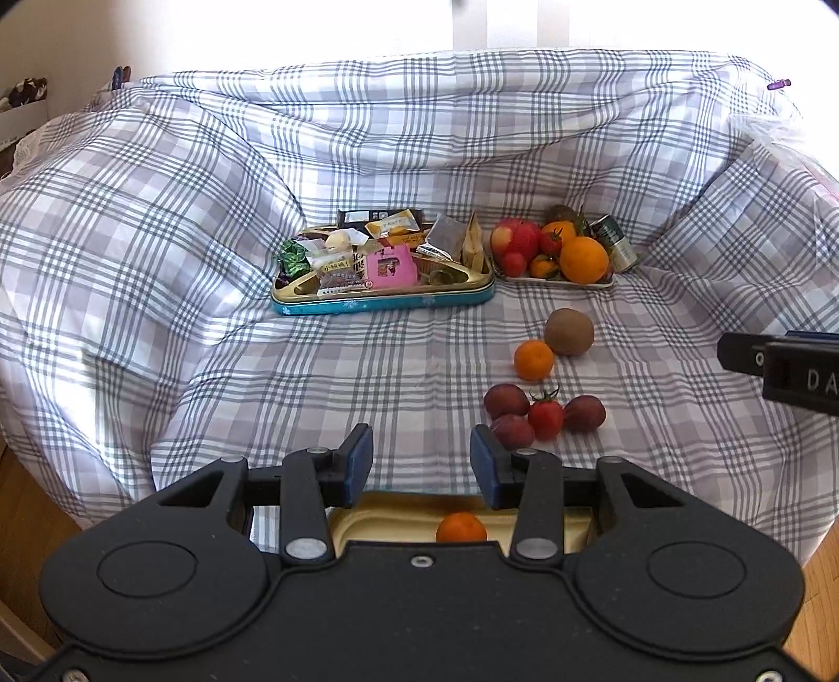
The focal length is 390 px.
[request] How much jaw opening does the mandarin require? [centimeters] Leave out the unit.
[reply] 4.4
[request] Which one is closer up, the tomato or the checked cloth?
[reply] tomato
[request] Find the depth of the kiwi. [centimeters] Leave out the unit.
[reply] 41.3
